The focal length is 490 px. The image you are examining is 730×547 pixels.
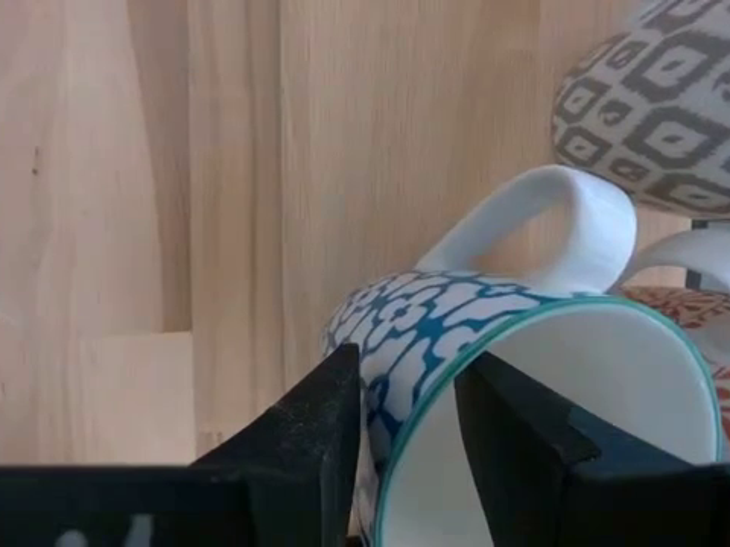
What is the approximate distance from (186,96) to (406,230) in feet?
0.36

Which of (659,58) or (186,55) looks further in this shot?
(186,55)

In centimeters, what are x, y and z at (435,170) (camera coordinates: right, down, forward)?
(2.9, -4.1, 19.8)

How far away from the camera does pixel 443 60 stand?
0.19 meters

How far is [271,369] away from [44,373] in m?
0.10

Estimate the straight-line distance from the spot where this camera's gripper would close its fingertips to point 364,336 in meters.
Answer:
0.01

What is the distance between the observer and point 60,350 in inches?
8.27

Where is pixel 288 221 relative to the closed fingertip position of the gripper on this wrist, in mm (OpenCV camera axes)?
(-41, -39, 79)

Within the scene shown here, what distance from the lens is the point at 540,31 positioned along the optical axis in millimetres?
203

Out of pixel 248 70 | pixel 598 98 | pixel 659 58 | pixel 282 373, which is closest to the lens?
pixel 659 58

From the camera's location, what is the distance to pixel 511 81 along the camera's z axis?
20.1cm

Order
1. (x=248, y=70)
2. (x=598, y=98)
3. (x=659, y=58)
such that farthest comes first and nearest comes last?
(x=248, y=70)
(x=598, y=98)
(x=659, y=58)

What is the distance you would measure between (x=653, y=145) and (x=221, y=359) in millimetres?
194

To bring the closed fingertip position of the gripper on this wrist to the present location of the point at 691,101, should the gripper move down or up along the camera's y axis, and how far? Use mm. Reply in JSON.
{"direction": "up", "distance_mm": 67}

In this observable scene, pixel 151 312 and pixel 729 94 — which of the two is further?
pixel 151 312

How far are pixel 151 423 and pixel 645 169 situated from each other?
22.8 cm

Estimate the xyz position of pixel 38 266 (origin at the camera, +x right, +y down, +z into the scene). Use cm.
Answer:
(-13.6, -0.3, 20.3)

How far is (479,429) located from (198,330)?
0.554 feet

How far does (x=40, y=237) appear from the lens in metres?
0.20

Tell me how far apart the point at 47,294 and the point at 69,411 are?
5.3cm

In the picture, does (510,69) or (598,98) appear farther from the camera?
(510,69)

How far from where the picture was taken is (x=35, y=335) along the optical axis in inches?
8.13

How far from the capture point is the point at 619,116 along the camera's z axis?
163mm

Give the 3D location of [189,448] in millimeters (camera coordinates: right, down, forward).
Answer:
(-84, 84, 234)

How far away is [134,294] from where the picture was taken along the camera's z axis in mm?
215

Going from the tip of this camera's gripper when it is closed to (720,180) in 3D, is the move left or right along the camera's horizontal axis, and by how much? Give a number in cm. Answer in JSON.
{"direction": "right", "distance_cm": 9.0}

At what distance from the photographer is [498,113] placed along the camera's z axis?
0.20 meters
